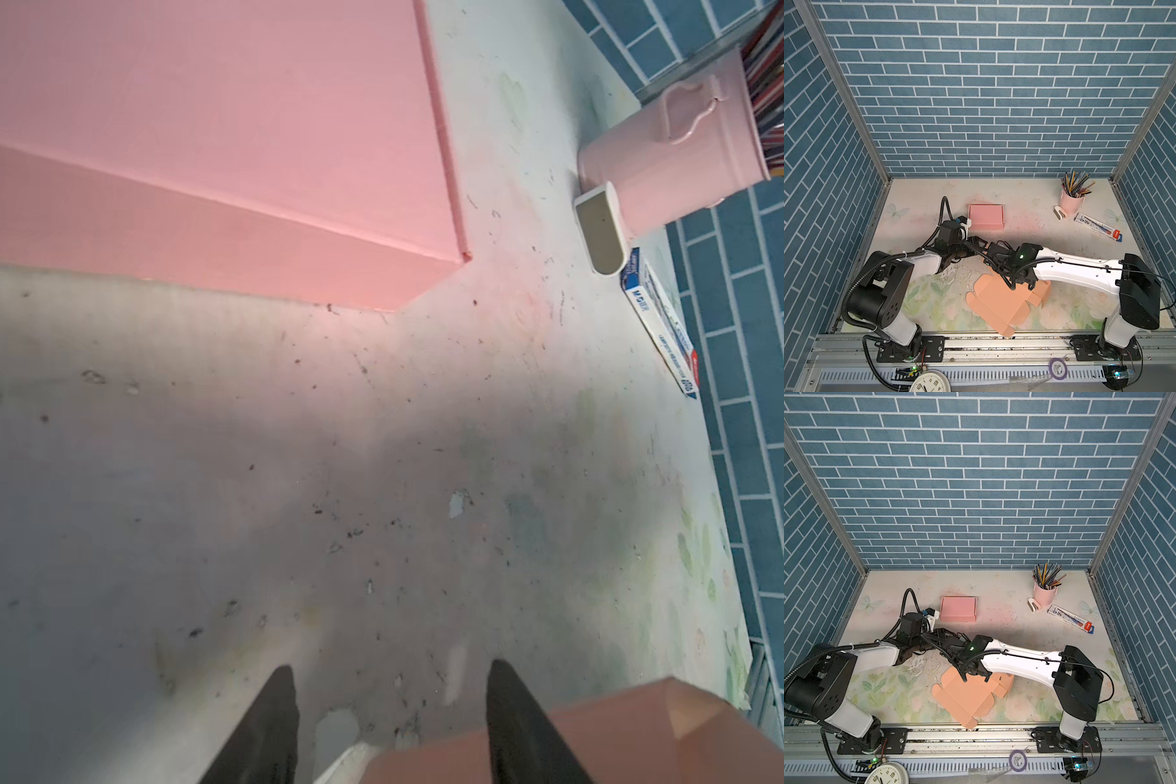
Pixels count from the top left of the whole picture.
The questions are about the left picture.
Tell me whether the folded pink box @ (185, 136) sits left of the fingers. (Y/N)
Y
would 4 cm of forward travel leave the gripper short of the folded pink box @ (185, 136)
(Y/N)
Y
